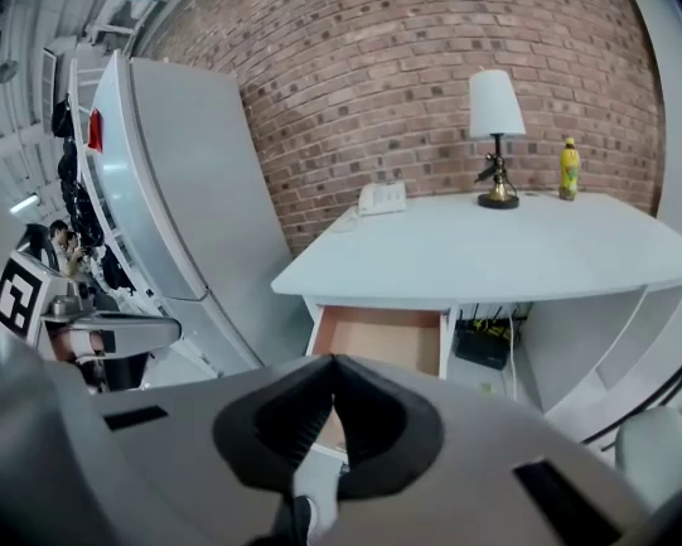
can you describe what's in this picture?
A gripper is in front of a white desk with an open drawer, with a lamp, a phone and a yellow bottle on top, next to a tall grey fridge and a brick wall.
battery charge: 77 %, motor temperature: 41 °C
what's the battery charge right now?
77 %
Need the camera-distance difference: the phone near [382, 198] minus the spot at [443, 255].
The depth of the phone near [382, 198] exceeds that of the spot at [443, 255] by 12.1 inches.
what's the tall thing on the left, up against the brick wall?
a grey fridge
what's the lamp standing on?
The lamp is standing on the white desk.
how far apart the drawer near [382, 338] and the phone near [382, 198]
The phone near [382, 198] lies at a distance from the drawer near [382, 338] of about 18.4 inches.
